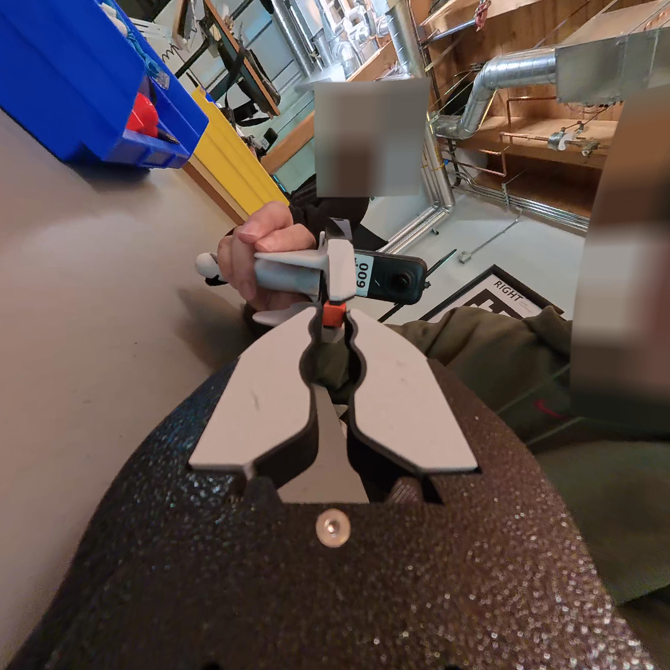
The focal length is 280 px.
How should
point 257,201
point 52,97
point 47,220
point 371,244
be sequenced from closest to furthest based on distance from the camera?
point 47,220, point 52,97, point 257,201, point 371,244

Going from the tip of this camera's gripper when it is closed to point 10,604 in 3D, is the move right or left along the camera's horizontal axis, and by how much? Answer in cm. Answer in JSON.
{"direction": "left", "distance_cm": 8.8}

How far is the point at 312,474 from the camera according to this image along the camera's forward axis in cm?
24.1

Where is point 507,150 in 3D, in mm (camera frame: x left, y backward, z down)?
(-1824, -2965, -1941)

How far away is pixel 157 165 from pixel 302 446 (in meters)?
0.390

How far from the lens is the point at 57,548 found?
0.091m

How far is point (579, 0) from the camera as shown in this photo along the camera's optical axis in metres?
2.162

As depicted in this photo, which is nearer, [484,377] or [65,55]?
[65,55]

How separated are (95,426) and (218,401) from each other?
88 millimetres

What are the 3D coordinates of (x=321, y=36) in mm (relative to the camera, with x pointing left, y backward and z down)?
(226, -4607, -4893)

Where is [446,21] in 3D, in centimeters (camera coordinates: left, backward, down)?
(-111.6, -280.4, -312.8)

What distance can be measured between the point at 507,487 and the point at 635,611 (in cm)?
32.0

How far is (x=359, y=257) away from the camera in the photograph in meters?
0.269

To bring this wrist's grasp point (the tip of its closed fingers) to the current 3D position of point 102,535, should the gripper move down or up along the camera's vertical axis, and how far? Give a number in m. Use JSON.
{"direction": "down", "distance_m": 0.047}

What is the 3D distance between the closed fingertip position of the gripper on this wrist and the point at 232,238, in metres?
0.114

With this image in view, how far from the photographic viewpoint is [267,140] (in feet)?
4.243

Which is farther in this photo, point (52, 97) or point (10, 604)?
point (52, 97)

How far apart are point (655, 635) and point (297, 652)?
35.0 cm

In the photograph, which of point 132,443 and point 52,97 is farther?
point 52,97

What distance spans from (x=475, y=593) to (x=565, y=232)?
400.1cm

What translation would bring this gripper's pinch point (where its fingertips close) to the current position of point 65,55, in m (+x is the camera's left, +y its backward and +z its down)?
(0.182, -0.047, -0.178)

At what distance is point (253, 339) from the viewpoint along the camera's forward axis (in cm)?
31.7

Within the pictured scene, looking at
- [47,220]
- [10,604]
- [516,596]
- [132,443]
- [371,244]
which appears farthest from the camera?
[371,244]

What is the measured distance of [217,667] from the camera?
0.126ft

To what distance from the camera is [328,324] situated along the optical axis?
0.139 meters

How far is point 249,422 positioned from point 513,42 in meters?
4.344

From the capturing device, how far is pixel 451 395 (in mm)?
81
